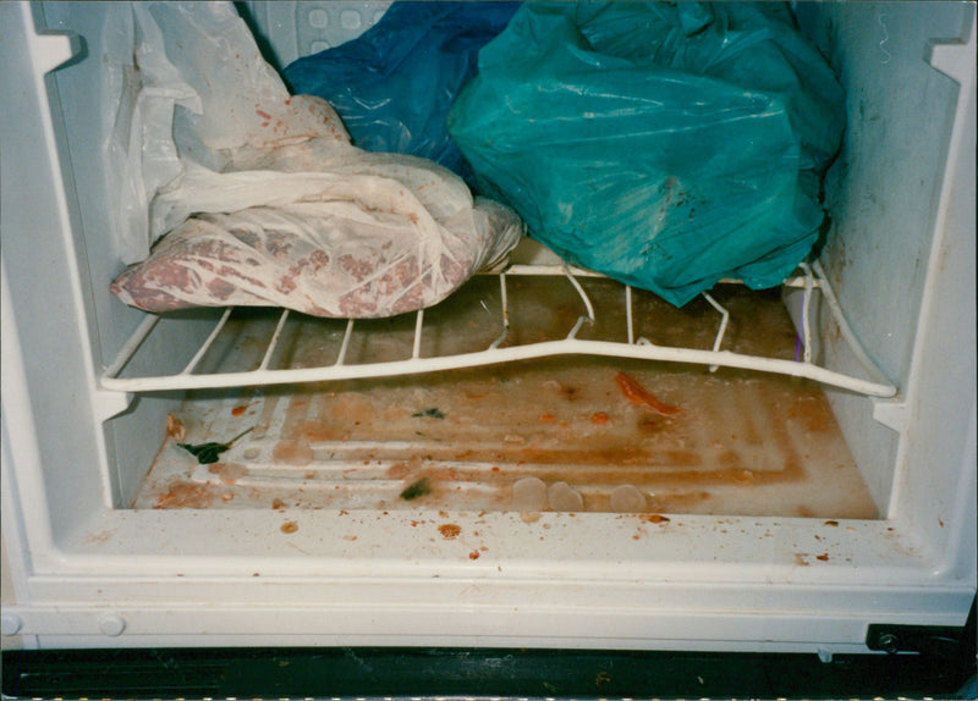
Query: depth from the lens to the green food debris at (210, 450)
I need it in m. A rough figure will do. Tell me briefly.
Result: Roughly 0.89 m from the viewpoint.
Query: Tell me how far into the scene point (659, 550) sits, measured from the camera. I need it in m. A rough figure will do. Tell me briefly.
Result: About 0.77 m.
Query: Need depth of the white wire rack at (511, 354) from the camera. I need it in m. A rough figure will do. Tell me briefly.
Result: Somewhere near 0.80 m.
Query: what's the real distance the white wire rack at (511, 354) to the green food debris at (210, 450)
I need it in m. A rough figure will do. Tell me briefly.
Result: Best guess: 0.22 m.
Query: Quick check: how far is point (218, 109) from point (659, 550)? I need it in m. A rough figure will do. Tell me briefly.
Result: Somewhere around 0.38 m.
